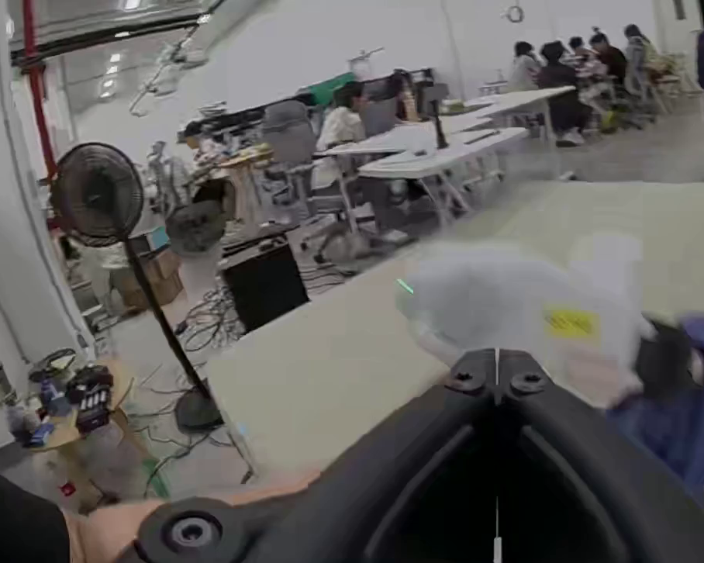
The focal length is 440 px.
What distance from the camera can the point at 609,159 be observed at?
335.7 centimetres

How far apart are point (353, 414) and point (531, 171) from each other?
3.47 m

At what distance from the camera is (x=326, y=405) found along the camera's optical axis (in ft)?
2.91

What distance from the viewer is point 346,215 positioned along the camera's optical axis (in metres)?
3.02

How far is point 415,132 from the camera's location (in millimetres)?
2276

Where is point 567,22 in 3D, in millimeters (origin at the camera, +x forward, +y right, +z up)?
(5984, 3570, 4419)

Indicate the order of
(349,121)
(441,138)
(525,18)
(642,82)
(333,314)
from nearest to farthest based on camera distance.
1. (333,314)
2. (441,138)
3. (349,121)
4. (642,82)
5. (525,18)

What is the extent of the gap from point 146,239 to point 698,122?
542.7 cm

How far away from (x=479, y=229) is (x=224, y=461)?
1263mm

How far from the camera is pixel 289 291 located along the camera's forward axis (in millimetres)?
2327

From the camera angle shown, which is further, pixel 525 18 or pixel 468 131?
pixel 525 18

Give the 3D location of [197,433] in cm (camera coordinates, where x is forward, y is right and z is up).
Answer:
(174.3, -65.2, -63.4)

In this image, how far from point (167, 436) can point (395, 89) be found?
2614mm

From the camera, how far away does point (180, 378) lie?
2215mm

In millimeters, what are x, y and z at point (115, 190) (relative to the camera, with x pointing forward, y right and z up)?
(1441, -849, 255)

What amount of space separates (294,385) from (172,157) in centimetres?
386.8

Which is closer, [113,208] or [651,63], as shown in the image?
[113,208]

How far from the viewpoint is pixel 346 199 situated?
2.88 meters

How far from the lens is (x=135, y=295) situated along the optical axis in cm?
317.8

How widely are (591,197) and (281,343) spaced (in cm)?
113.4

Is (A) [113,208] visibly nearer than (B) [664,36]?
Yes

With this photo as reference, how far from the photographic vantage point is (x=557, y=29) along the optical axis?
6.20 m

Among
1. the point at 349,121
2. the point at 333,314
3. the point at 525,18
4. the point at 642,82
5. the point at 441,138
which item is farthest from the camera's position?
the point at 525,18
